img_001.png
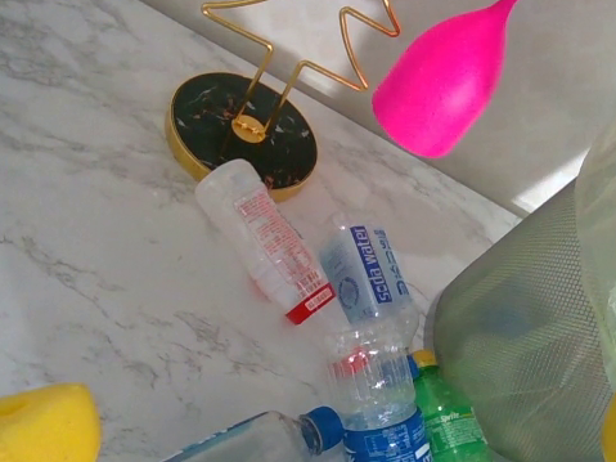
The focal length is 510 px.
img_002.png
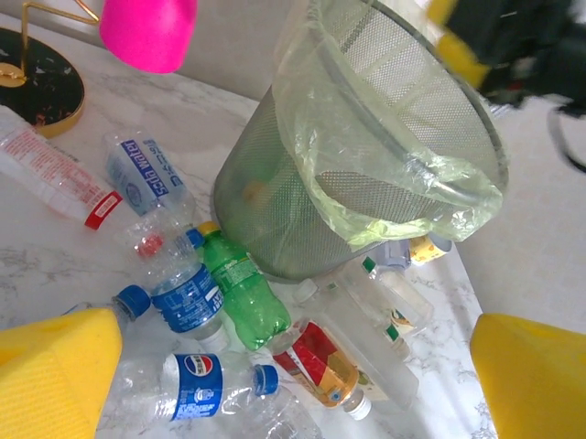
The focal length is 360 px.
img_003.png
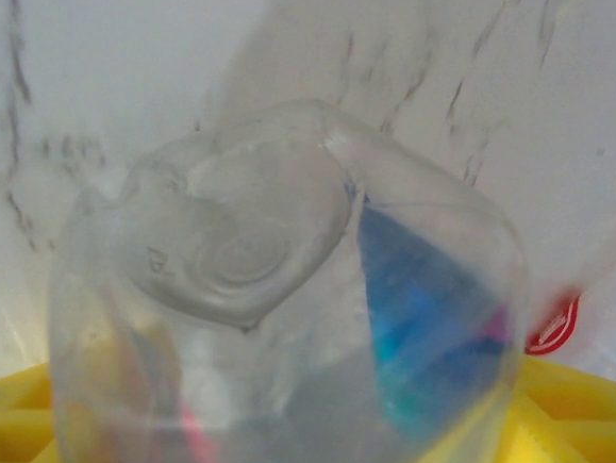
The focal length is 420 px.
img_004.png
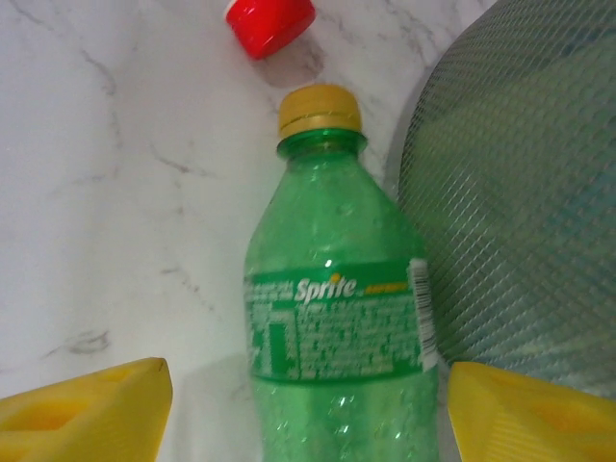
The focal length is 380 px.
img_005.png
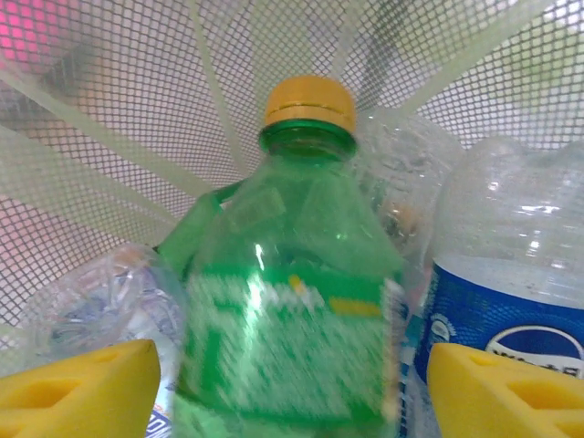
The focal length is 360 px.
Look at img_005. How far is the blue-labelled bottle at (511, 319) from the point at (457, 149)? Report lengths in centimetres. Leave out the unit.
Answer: 9
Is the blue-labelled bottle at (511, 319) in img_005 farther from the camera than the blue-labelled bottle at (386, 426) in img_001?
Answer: No
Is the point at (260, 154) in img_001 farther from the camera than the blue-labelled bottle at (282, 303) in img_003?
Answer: Yes
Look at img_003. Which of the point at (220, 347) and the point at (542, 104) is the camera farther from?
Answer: point at (542, 104)
